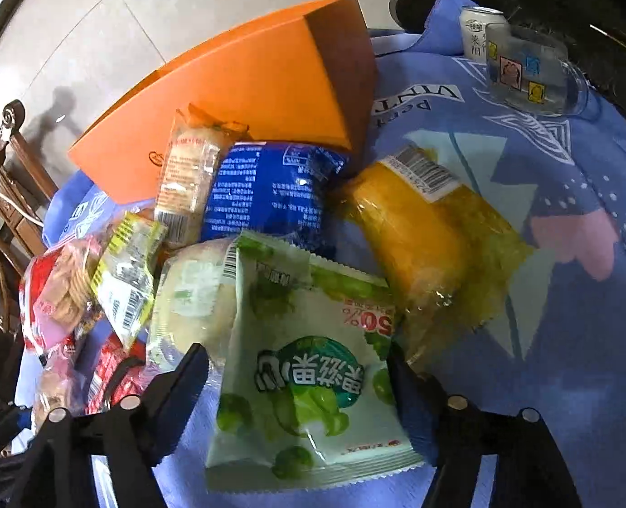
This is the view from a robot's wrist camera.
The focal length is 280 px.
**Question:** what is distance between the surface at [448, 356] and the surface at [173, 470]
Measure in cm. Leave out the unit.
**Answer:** 15.9

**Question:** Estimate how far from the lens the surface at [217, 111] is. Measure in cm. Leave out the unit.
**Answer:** 16.3

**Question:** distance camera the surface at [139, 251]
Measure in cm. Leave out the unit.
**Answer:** 13.6

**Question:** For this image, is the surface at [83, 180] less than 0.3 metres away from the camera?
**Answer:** No

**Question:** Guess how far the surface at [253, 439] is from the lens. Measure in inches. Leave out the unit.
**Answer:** 2.9

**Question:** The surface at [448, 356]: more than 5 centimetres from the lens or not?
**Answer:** Yes

